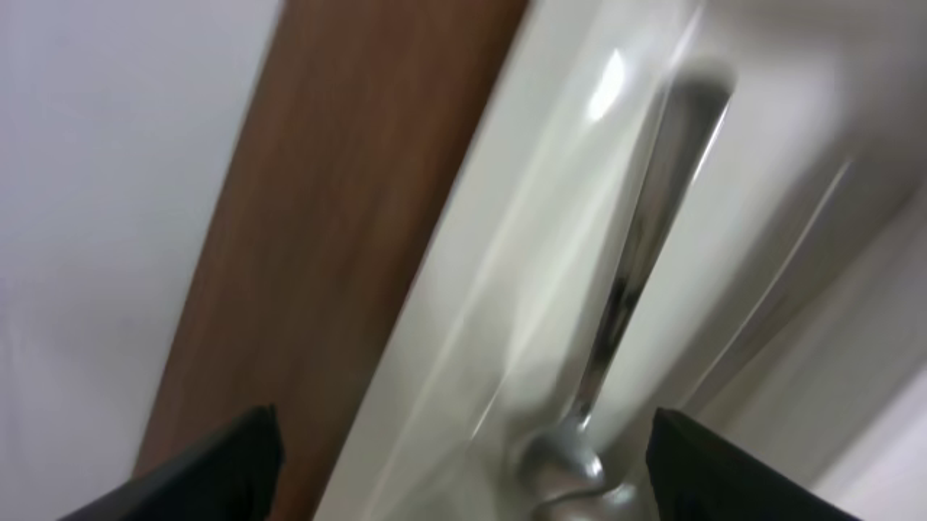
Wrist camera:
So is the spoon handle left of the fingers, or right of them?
right

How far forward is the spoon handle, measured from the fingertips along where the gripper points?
8.1 centimetres

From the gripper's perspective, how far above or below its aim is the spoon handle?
up: 5.7 centimetres

